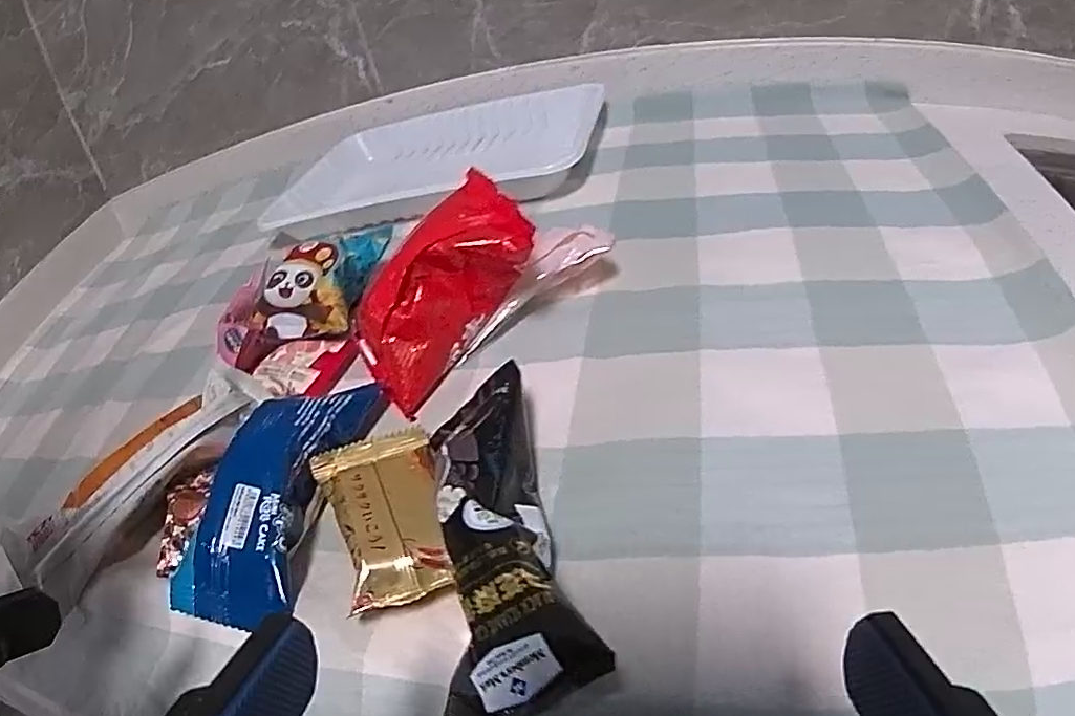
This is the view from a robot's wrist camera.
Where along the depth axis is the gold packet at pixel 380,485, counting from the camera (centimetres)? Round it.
The gold packet at pixel 380,485 appears at a camera distance of 24 cm.
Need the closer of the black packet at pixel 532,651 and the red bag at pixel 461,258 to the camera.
Depth-wise, of the black packet at pixel 532,651 and the red bag at pixel 461,258, the nearer is the black packet.
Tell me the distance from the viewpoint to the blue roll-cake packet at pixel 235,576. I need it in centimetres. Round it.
Seen from the camera, the blue roll-cake packet at pixel 235,576 lies at a depth of 22 cm.
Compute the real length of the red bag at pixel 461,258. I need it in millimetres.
Based on the photo, the length of the red bag at pixel 461,258 is estimated at 106 mm.
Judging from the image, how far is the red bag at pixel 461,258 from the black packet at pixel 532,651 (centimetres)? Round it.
Measured in 3D, the distance from the red bag at pixel 461,258 to the black packet at pixel 532,651 is 19 cm.
